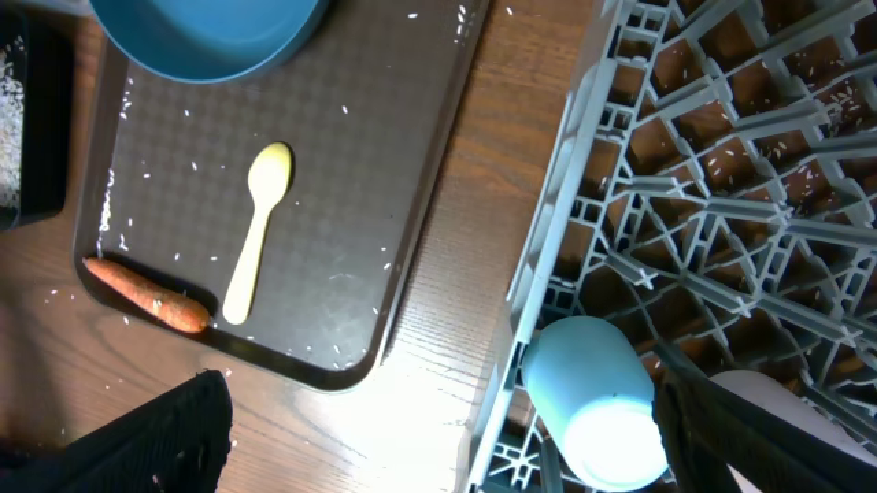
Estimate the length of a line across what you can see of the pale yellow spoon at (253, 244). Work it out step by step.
Actual size ≈ 16.1 cm
Edge pixels: (236, 323), (276, 143)
Size in pixels = sqrt((276 - 236)^2 + (323 - 143)^2) = 184 px
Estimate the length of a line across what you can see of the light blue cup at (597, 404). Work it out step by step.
Actual size ≈ 6.1 cm
Edge pixels: (550, 432), (648, 376)
Size in pixels = sqrt((648 - 550)^2 + (432 - 376)^2) = 113 px
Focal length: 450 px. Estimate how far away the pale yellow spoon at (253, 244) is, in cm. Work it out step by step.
Distance = focal length * actual size / size in pixels = 450 * 16.1 / 184 = 39.4 cm
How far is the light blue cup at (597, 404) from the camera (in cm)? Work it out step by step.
Distance = focal length * actual size / size in pixels = 450 * 6.1 / 113 = 24.3 cm
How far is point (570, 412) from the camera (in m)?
0.23
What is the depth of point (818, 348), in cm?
29.8
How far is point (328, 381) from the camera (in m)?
0.38
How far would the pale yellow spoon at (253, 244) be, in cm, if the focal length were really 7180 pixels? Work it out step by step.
Distance = focal length * actual size / size in pixels = 7180 * 16.1 / 184 = 628.3 cm
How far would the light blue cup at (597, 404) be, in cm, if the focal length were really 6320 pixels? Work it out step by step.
Distance = focal length * actual size / size in pixels = 6320 * 6.1 / 113 = 341.2 cm
